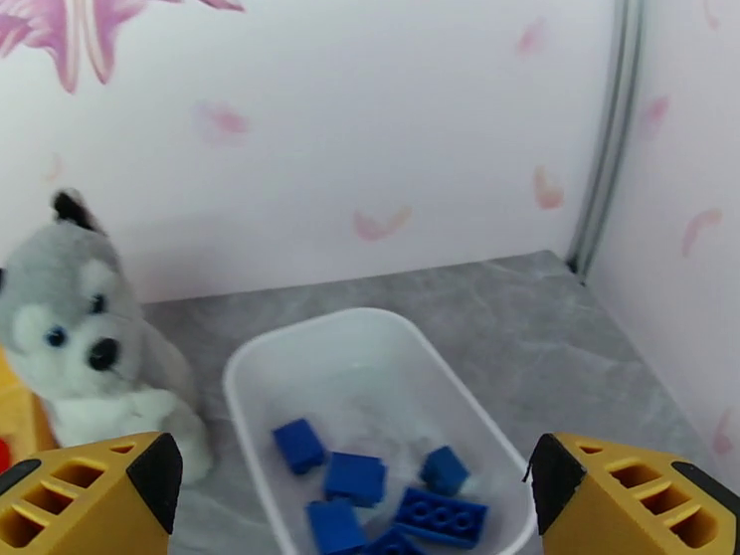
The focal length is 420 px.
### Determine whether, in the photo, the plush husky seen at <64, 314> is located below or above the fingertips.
Above

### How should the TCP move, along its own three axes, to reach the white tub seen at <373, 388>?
Right by 1.7 cm, then down by 19.1 cm, then forward by 21.4 cm

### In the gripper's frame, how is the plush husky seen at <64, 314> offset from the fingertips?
Left by 15.7 cm, then down by 2.7 cm, then forward by 9.0 cm

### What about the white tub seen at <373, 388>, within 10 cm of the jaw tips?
No

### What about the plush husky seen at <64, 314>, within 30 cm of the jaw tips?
Yes

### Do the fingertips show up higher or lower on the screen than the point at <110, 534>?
Higher

